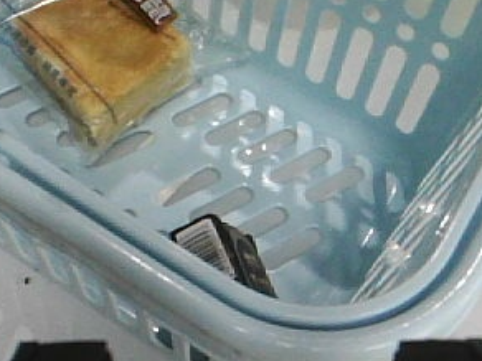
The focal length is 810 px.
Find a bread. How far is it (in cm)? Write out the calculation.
Pixel: (109, 70)
Edges: (48, 90), (143, 21)
Span in pixels = sqrt((143 - 48)^2 + (90 - 21)^2) = 117 px
True span: about 6.2 cm
Distance = focal length * true span / span in pixels = 810 * 6.2 / 117 = 42.9 cm
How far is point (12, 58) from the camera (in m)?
0.467
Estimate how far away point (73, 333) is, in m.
0.403
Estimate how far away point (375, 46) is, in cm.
41.1
